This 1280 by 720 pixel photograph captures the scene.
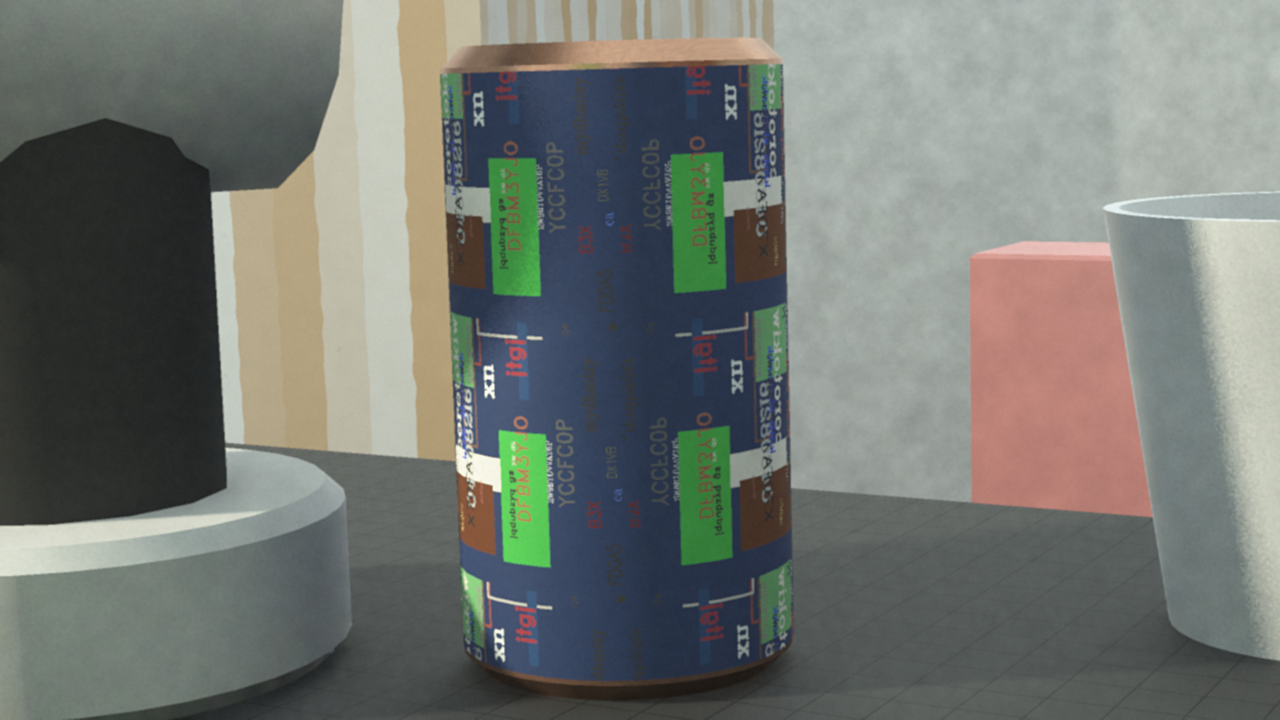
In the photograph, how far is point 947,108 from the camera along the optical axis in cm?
360.6

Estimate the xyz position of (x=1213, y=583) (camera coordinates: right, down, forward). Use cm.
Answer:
(11.3, 4.4, 41.2)

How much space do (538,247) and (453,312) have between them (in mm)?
30

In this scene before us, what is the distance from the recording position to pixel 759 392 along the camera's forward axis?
1.288 ft

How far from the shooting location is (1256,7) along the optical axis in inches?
140.31

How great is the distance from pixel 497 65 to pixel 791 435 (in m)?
3.333

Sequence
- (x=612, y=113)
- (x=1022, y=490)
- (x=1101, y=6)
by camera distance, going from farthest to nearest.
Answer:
(x=1101, y=6) > (x=1022, y=490) > (x=612, y=113)

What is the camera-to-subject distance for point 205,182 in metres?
0.416

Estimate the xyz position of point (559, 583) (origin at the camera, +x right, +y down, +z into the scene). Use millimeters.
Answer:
(-15, 41, 387)

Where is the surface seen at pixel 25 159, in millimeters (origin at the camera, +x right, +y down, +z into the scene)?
(-113, -37, 385)

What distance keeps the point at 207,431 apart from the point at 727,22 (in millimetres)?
1723

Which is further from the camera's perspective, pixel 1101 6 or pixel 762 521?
pixel 1101 6

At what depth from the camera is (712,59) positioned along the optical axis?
0.378 m

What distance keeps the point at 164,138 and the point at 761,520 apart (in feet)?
0.443

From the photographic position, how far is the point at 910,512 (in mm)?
550

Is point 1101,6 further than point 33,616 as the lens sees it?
Yes

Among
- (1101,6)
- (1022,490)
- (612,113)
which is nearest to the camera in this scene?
(612,113)

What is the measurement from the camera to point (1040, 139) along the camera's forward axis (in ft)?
11.835

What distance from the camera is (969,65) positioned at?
3595 mm

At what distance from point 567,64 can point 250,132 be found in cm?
7.4

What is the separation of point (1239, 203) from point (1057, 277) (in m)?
1.379

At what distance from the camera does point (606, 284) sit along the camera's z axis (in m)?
0.377

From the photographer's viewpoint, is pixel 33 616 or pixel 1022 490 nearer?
pixel 33 616
